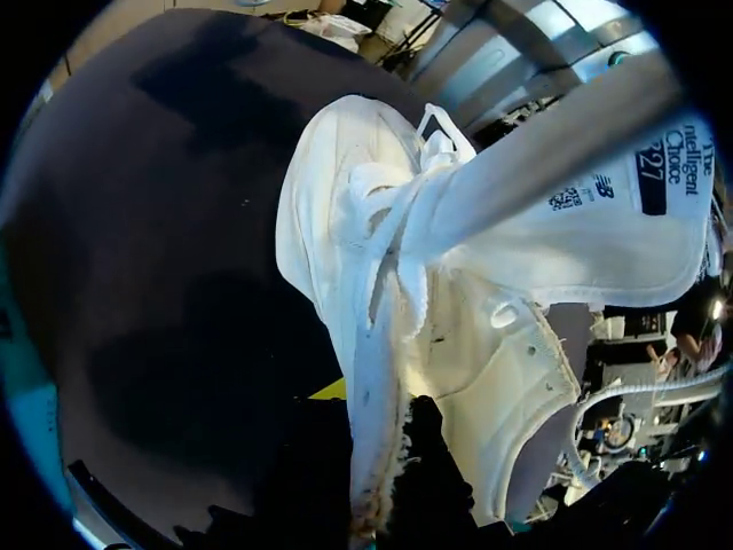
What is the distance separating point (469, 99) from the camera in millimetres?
500

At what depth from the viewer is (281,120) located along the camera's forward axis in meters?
0.215

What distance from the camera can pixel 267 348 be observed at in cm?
17.8

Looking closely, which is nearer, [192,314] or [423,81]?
[192,314]

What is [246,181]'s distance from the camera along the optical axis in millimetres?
192

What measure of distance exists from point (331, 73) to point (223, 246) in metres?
0.298

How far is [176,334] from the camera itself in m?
0.148

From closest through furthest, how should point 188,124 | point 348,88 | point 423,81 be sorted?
point 188,124
point 348,88
point 423,81

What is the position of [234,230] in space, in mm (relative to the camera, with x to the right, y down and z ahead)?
(-110, -42, 182)

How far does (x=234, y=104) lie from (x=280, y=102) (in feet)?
0.184

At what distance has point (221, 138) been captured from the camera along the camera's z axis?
18.5cm

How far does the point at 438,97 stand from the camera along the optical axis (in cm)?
53.8

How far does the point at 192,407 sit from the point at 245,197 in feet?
0.615

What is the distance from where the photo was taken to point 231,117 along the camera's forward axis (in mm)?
192

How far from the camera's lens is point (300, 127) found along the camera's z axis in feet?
0.734

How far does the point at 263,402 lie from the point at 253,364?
3.3 cm

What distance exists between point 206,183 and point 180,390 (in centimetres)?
18.1

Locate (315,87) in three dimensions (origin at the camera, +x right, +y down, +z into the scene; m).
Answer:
(-0.065, -0.257, 0.242)

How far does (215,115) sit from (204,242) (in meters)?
0.156

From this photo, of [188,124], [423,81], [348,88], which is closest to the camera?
[188,124]

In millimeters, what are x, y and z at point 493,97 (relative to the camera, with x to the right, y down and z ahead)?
(375, -532, 478)

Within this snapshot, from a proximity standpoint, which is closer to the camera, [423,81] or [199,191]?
[199,191]
